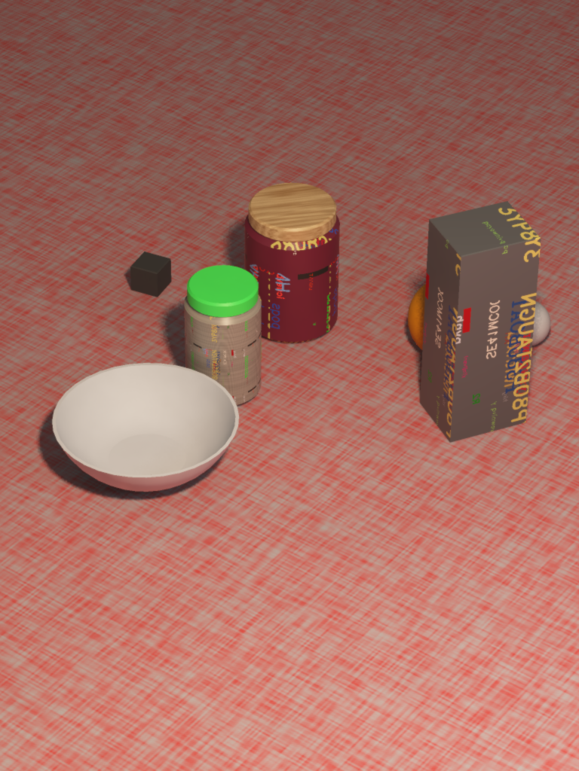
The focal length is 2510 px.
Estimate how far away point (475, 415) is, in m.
2.195
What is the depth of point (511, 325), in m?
2.150
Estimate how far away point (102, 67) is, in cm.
271.8
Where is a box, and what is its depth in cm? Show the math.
Location: (479, 320)
Opposite edges: (474, 435), (486, 206)
Apparent span = √((486 - 474)² + (435 - 206)²) = 229 px
Physical span ≈ 20.8 cm
Distance from the camera = focal length × physical span / apparent span = 2510 × 20.8 / 229 = 228.0 cm
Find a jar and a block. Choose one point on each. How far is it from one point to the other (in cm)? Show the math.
Jar: pixel (225, 329), depth ≈ 218.0 cm
Block: pixel (151, 274), depth ≈ 236.0 cm
Difference in the image plane ≈ 9.3 cm
Depth difference = 236.0 - 218.0 = 18.0 cm
Straight-line distance = √(difference in the image plane² + depth difference²) = √(9.3² + 18.0²) = 20.3 cm
